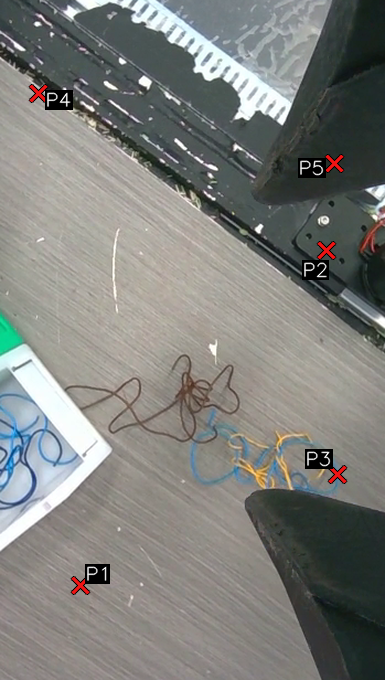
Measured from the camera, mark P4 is 448 millimeters away.
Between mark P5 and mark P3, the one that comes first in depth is mark P5.
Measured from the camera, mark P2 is 465 millimeters away.
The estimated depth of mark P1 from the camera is 436 millimeters.
